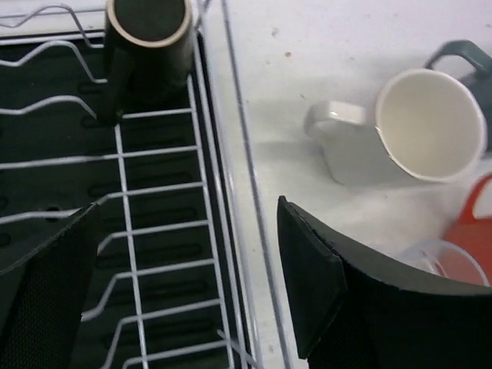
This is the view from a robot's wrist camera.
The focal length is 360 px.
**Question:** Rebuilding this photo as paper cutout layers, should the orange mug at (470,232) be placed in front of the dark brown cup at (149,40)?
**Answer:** no

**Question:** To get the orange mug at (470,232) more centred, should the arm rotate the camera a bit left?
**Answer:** no

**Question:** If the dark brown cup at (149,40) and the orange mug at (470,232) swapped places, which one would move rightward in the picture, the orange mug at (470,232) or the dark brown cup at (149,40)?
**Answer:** the dark brown cup

